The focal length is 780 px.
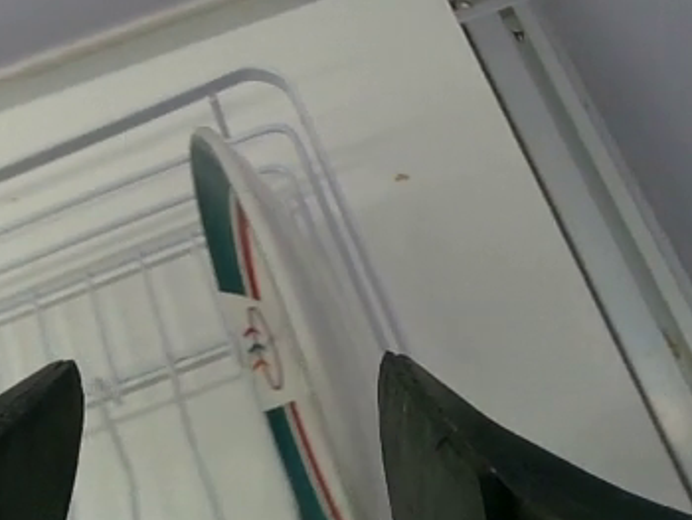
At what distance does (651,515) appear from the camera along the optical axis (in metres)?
0.081

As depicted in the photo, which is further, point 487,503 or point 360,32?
point 360,32

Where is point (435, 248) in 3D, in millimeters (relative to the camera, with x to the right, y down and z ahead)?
(46, -6, 418)

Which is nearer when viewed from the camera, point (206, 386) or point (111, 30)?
point (206, 386)

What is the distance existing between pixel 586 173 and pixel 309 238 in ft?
0.516

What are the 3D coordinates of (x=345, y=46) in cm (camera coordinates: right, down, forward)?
(-0.1, -12.5, 46.3)

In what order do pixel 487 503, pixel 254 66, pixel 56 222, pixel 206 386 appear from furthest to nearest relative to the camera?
pixel 254 66 > pixel 56 222 > pixel 206 386 > pixel 487 503

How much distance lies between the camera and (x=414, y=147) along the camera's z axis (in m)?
0.439

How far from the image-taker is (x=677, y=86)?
388mm

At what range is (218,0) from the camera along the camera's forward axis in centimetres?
48.0

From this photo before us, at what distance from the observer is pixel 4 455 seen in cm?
9.8

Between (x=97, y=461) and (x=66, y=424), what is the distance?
0.272m

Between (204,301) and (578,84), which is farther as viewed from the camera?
(578,84)

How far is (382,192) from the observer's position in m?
0.430

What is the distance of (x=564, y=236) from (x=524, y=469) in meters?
0.351

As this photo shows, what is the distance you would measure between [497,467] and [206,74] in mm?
404

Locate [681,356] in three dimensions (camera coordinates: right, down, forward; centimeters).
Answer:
(16.5, 4.8, 40.7)

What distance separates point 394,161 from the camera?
1.432 ft

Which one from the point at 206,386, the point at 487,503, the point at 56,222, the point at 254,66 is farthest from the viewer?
the point at 254,66

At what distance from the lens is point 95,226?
1.401 ft

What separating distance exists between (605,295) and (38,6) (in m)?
0.357

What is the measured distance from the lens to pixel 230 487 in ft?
1.237

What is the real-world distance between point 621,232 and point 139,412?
271mm
